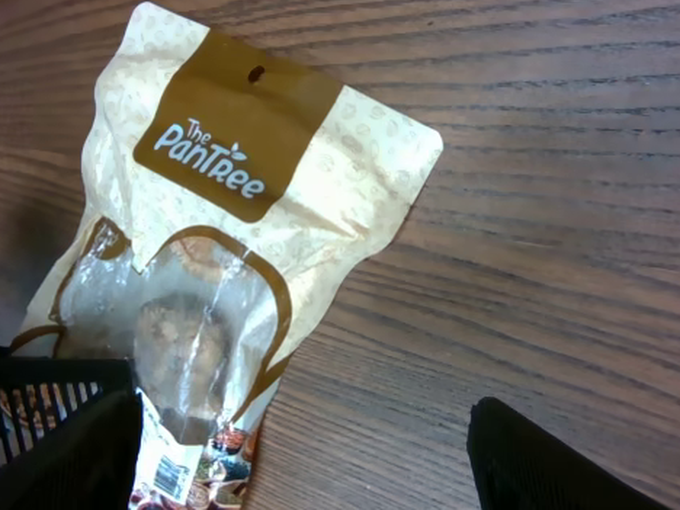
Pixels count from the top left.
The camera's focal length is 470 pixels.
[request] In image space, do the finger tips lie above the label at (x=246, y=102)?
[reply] no
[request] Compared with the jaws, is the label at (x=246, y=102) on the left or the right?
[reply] left
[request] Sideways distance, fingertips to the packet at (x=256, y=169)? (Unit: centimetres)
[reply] 2.1 centimetres left
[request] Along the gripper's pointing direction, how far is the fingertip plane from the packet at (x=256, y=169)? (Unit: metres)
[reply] 0.108 metres
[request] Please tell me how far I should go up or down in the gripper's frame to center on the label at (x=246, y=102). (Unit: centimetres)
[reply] 4.6 centimetres up
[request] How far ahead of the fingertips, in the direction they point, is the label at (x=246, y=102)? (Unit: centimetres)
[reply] 12.2 centimetres
